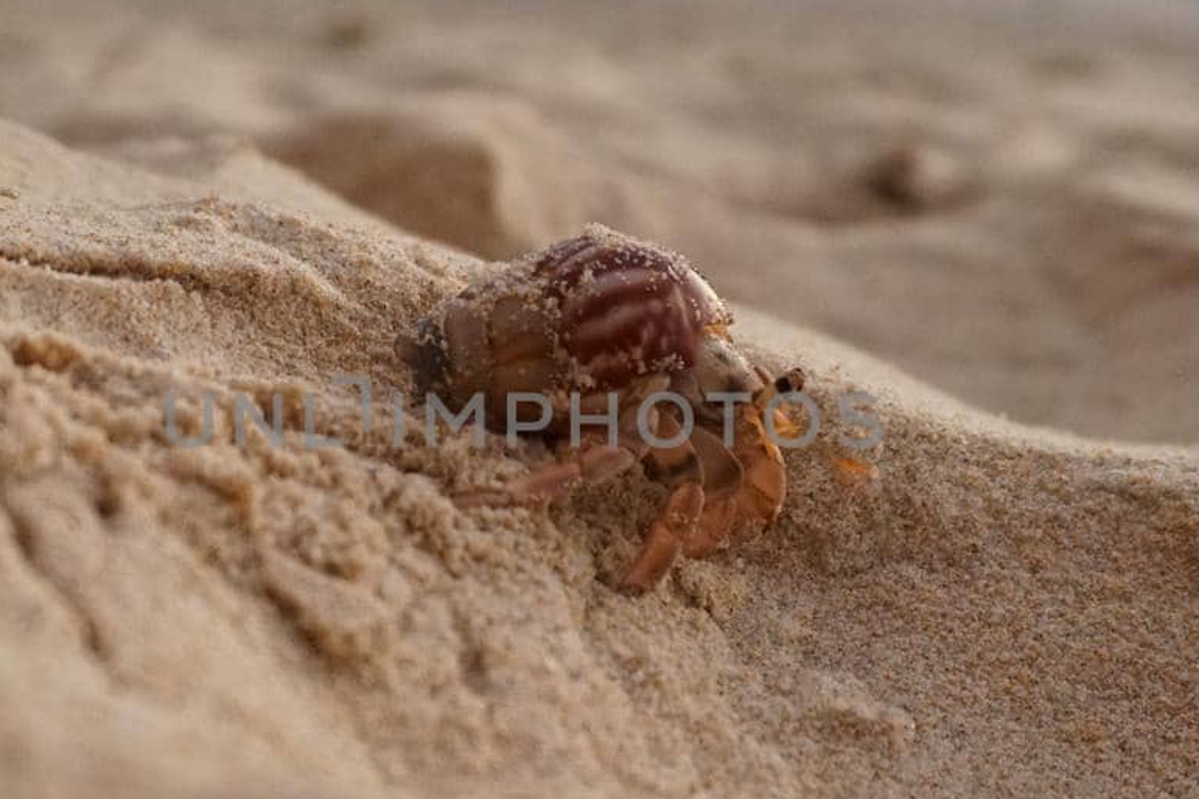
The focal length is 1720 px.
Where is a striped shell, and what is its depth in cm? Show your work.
Position in the image: (566, 324)
Edge pixels: (406, 361), (713, 291)
Size in pixels = sqrt((713 - 406)^2 + (361 - 291)^2) = 315 px
Real size ≈ 2.3 cm
Distance from the camera = focal length * real size / size in pixels = 1720 * 2.3 / 315 = 12.6 cm
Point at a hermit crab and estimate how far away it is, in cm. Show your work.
Position in the image: (613, 387)
Edge pixels: (459, 293), (783, 493)
Size in pixels = sqrt((783 - 459)^2 + (493 - 293)^2) = 381 px
Real size ≈ 2.8 cm
Distance from the camera = focal length * real size / size in pixels = 1720 * 2.8 / 381 = 12.6 cm
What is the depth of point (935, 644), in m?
0.127
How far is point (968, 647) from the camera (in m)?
0.127
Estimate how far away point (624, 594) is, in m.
0.123
